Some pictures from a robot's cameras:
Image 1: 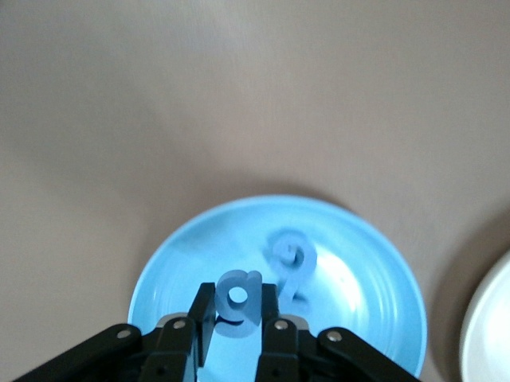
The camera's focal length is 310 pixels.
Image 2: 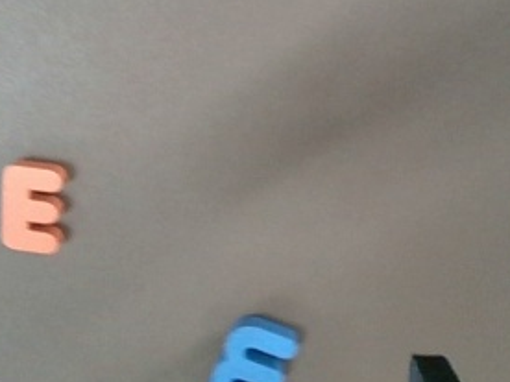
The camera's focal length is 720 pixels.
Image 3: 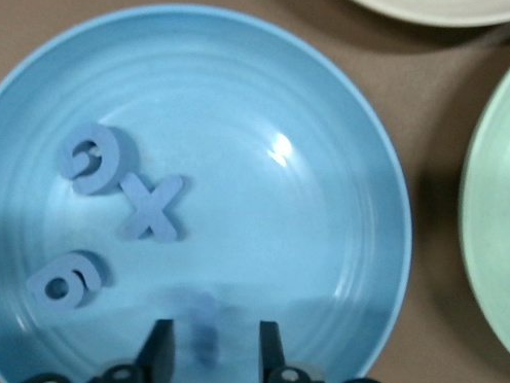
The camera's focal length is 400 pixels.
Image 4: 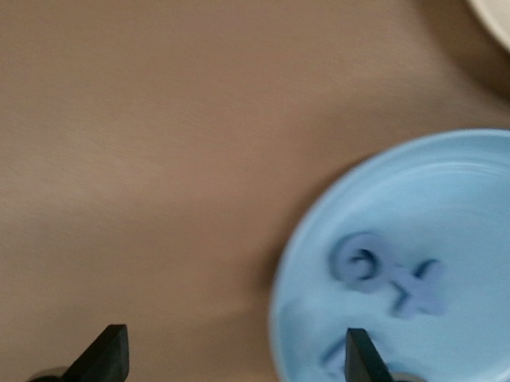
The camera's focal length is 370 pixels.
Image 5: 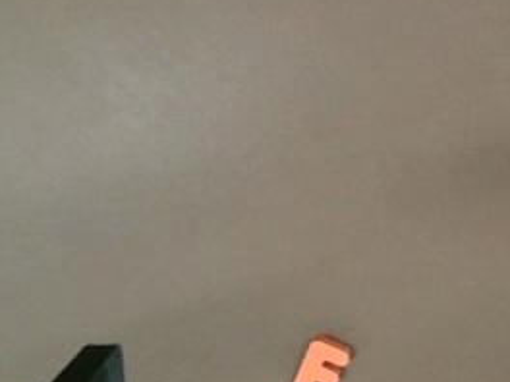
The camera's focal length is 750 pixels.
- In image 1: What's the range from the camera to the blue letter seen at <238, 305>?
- About 6 inches.
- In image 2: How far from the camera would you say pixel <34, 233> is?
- Estimated at 10 inches.
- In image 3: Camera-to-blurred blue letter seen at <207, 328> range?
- The depth is 8 inches.
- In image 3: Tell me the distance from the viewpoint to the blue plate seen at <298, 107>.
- The blue plate seen at <298, 107> sits about 7 inches away.
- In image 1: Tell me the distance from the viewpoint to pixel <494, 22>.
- That's 8 inches.
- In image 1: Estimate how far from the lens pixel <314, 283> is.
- Roughly 9 inches.
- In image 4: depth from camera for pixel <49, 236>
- Pixel <49, 236> sits about 9 inches away.
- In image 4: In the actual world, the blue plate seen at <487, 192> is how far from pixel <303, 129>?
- It comes to 4 inches.
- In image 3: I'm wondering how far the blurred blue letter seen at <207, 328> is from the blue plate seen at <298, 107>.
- Somewhere around 4 inches.
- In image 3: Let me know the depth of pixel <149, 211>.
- That's 7 inches.
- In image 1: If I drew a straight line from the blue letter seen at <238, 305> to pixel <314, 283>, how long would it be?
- Just about 3 inches.
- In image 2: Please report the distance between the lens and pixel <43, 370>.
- I'd estimate 11 inches.
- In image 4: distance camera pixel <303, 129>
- I'd say 8 inches.
